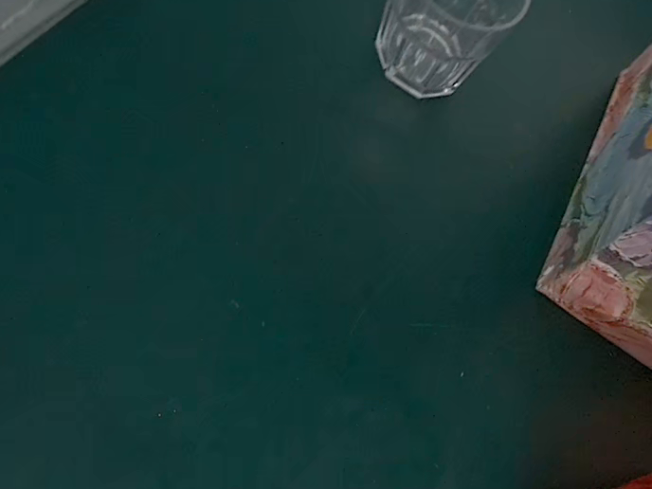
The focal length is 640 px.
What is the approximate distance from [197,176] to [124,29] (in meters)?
0.096

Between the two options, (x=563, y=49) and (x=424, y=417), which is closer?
(x=424, y=417)

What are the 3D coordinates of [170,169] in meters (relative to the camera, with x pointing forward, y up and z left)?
(0.381, 0.040, 0.079)

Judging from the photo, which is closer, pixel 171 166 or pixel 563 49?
pixel 171 166

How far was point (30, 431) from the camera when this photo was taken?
33.0cm

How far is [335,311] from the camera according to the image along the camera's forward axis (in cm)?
37.1

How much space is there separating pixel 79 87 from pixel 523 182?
0.271m

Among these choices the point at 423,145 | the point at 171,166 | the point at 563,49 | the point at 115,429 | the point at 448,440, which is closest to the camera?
the point at 115,429

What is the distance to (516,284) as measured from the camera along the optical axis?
1.303ft

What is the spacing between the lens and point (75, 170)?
0.371m

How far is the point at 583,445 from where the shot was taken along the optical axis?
0.371 metres

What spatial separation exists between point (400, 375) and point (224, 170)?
148 millimetres

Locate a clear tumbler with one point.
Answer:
(451, 1)

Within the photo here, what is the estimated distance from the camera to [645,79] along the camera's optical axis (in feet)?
1.315

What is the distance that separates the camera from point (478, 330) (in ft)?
1.254

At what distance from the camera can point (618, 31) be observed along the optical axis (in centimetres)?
49.3

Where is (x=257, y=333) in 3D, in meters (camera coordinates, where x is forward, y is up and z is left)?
(0.360, -0.042, 0.031)

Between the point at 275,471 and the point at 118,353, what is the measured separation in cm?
9.2
